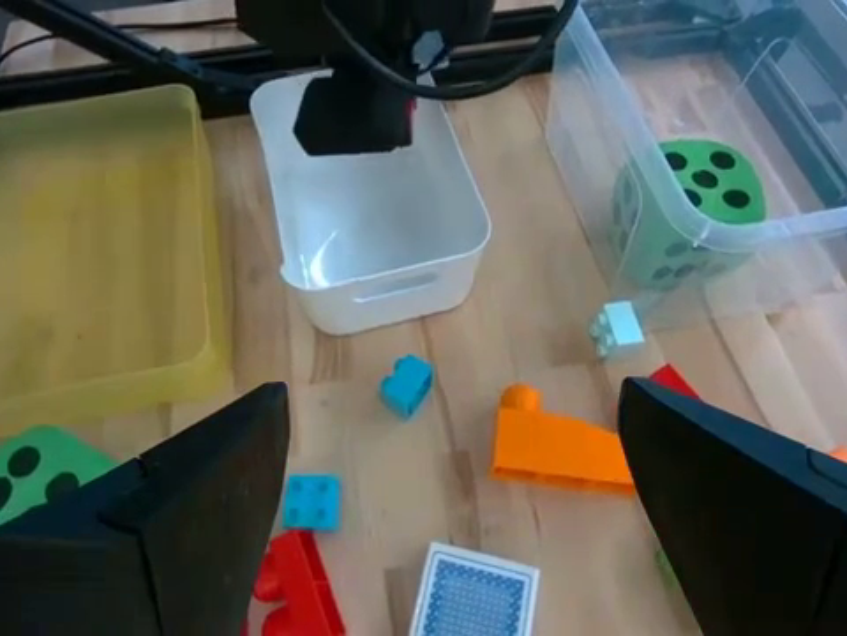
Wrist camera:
Operator: If the blue-backed card deck and the red block at pixel (293, 582) swapped places, would the blue-backed card deck end up farther right in the picture?
(a) no (b) yes
Robot: a
Operator: Assuming grippers parked at each side edge of the image and the closer one picks things up, will the right gripper pick up the red block at pixel (293, 582)?
(a) yes (b) no
Robot: b
